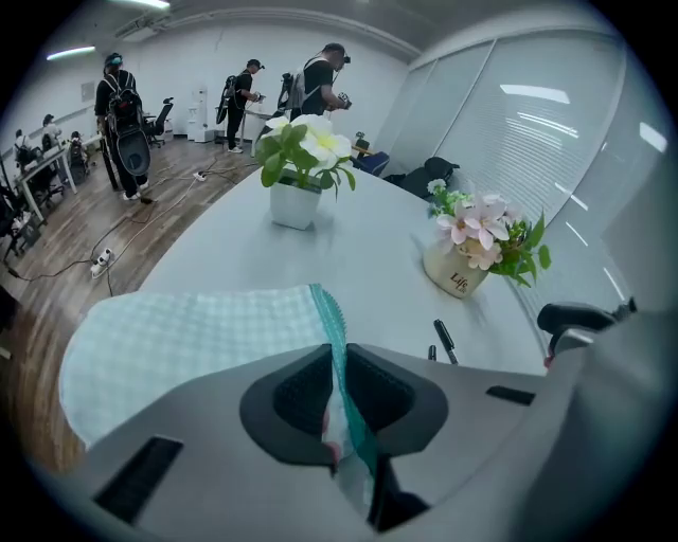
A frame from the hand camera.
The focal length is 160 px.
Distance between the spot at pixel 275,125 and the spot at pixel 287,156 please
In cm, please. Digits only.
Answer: 4.6
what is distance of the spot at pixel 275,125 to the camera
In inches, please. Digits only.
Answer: 5.3
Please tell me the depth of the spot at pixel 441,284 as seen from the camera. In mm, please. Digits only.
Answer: 265
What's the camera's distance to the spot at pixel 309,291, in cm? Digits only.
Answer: 17.6
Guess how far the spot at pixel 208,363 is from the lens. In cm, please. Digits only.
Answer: 11.3
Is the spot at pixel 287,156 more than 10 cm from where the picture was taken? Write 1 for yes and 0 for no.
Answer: 1
